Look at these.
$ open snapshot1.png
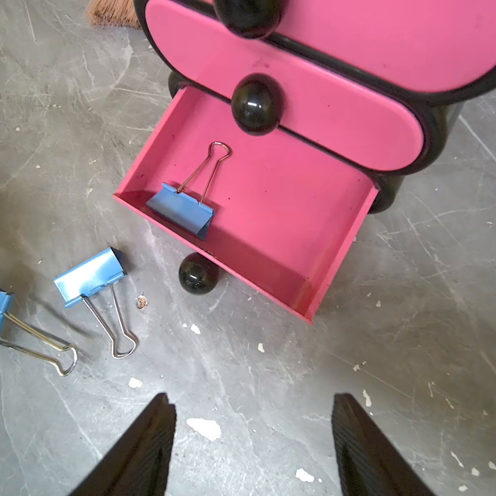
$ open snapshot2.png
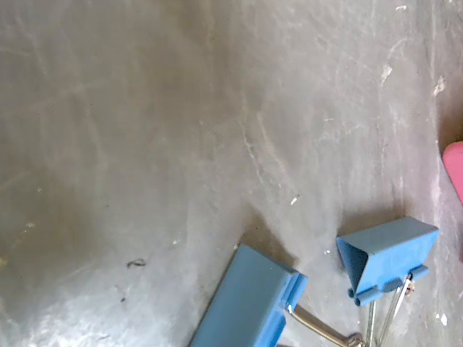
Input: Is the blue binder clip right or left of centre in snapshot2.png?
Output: Right.
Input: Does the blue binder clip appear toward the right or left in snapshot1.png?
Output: Left.
